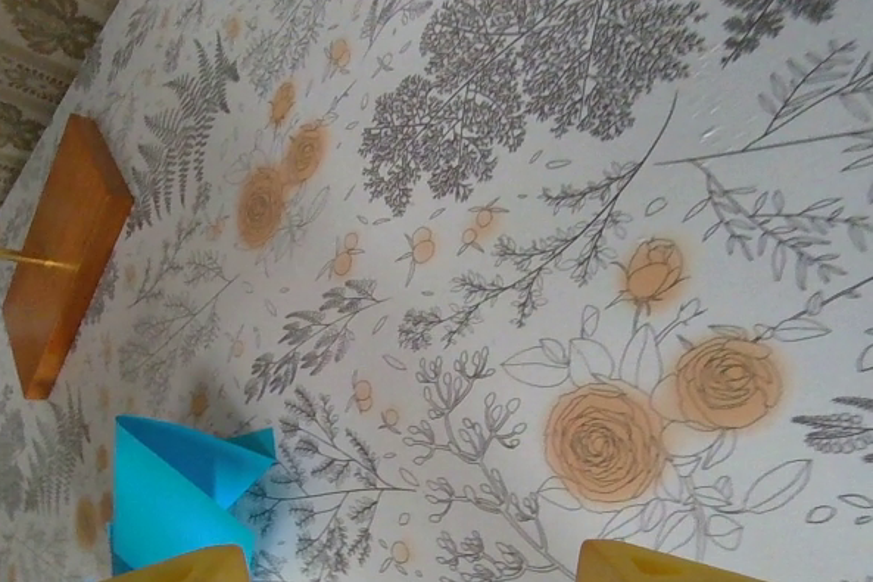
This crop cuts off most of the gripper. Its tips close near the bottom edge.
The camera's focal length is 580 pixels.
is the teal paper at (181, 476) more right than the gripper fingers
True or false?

False.

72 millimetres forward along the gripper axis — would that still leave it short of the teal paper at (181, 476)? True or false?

True.

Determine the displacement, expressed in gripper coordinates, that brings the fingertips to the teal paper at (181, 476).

105 millimetres to the left; 95 millimetres down; 150 millimetres forward.

